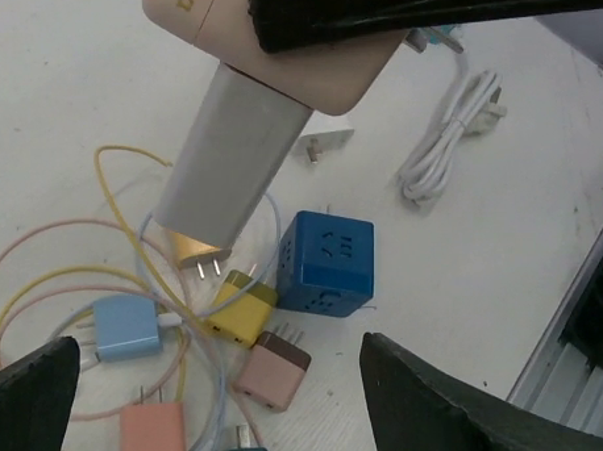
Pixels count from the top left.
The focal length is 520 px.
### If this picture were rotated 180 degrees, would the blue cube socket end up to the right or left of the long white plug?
left

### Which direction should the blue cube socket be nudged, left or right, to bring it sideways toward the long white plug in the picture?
left

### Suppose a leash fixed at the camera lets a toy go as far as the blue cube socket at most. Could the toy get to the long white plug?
yes

